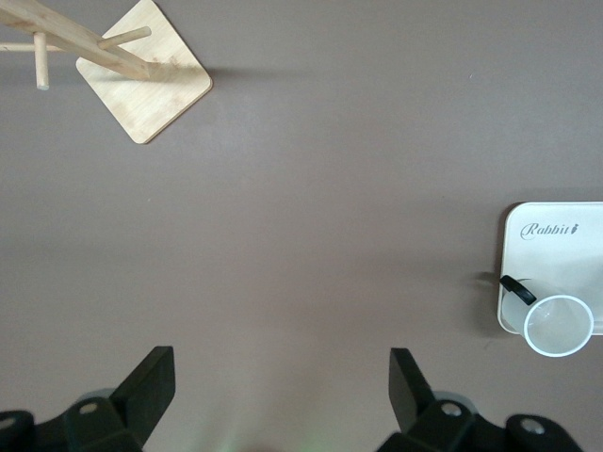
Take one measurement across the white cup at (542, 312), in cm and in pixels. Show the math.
Actual span ≈ 8.9 cm
Edges: (528, 343), (555, 288)
Apparent span = √((555 − 528)² + (343 − 288)²) = 61 px
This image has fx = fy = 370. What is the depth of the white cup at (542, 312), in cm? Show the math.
Distance = focal length × actual span ÷ apparent span = 370 × 8.9 ÷ 61 = 54.0 cm
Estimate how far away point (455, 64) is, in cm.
54.4
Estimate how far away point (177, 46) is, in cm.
55.4
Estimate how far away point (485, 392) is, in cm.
63.8
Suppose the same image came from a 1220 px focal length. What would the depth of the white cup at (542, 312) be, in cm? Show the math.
Distance = focal length × actual span ÷ apparent span = 1220 × 8.9 ÷ 61 = 178.0 cm
